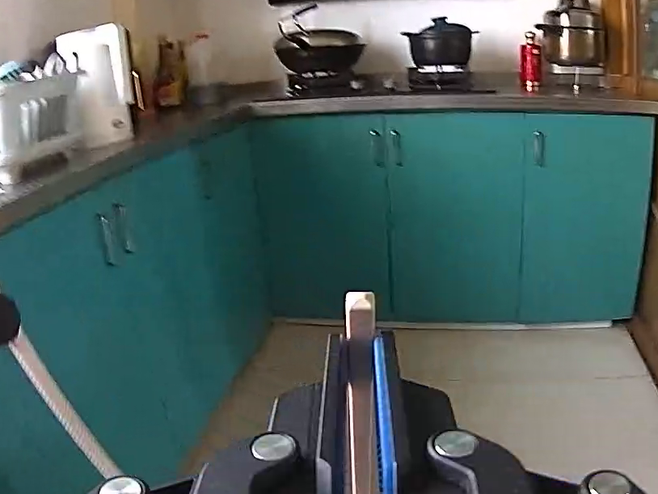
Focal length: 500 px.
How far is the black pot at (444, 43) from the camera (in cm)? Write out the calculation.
Physical span ≈ 20.9 cm
Edges: (409, 42), (472, 40)
Apparent span = sqrt((472 - 409)^2 + (42 - 40)^2) = 63 px
Depth = focal length * physical span / apparent span = 500 * 20.9 / 63 = 165.9 cm
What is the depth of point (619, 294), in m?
1.545
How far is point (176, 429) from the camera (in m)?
1.070
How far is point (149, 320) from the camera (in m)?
0.997
